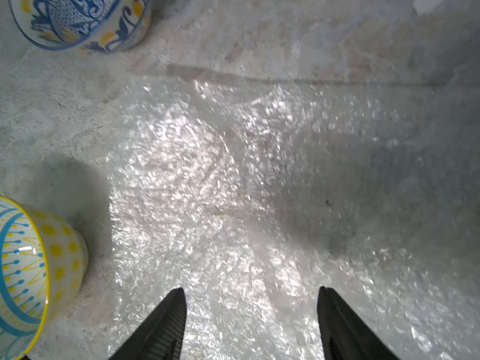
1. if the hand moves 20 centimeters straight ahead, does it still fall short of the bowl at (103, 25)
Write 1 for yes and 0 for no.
0
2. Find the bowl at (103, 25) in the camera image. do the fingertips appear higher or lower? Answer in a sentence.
The fingertips are lower in the camera image.
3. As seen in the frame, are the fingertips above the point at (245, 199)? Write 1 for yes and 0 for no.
0.
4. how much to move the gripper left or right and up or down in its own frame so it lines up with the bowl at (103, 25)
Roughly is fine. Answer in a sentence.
In the tool frame, pointing the fingers straight at the bowl at (103, 25) calls for a shift of 4 inches to the left and 5 inches up.
